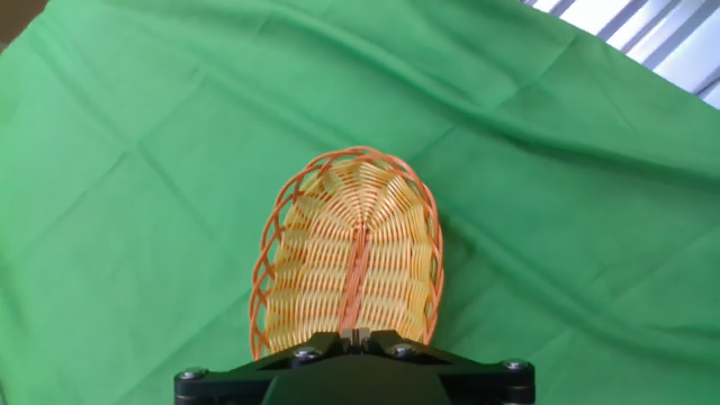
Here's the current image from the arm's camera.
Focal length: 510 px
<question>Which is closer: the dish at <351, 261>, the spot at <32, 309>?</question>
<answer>The dish at <351, 261></answer>
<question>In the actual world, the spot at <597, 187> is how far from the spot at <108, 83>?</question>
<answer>448 mm</answer>
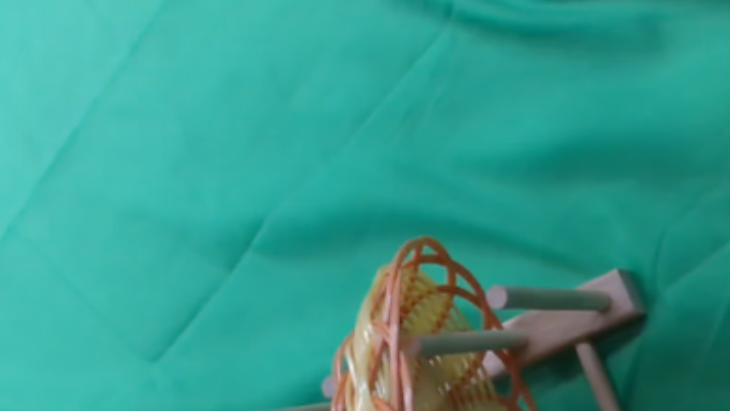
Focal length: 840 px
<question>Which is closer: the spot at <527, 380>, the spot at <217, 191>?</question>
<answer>The spot at <527, 380></answer>
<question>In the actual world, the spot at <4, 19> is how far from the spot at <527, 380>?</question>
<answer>514 mm</answer>
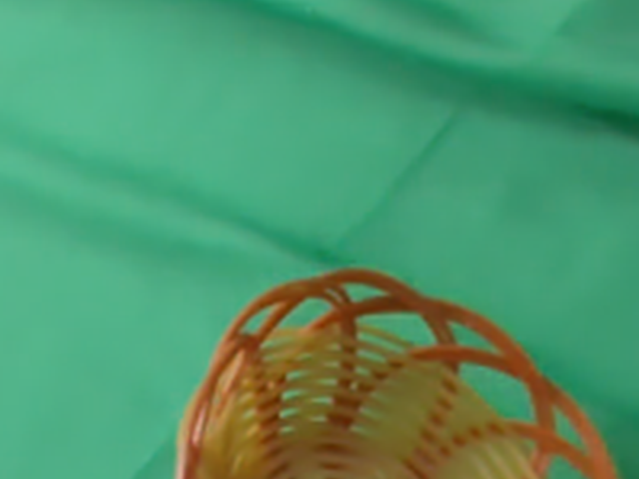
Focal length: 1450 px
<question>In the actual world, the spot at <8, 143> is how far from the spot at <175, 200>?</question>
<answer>63 mm</answer>
